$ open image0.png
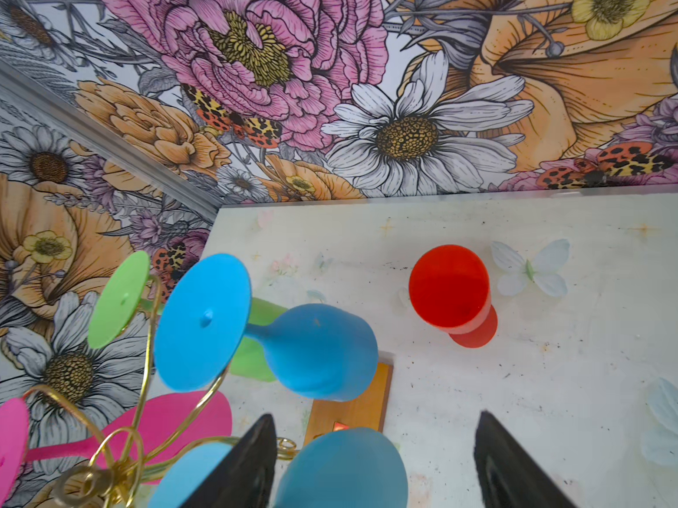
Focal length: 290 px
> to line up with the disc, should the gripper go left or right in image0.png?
left
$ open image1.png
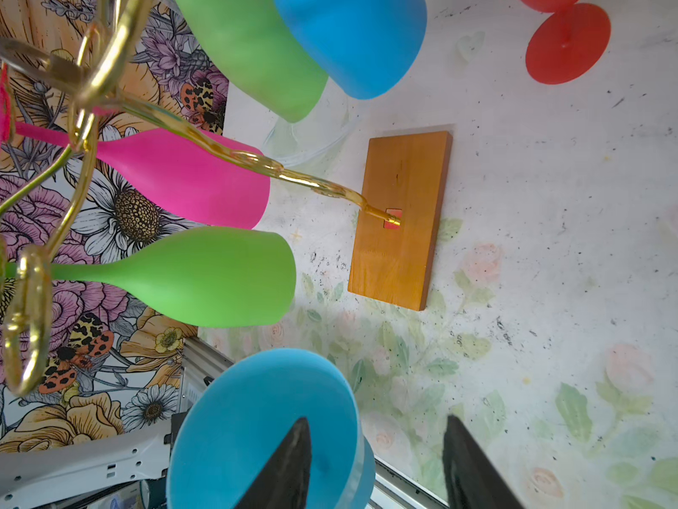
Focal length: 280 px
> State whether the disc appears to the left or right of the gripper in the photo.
right
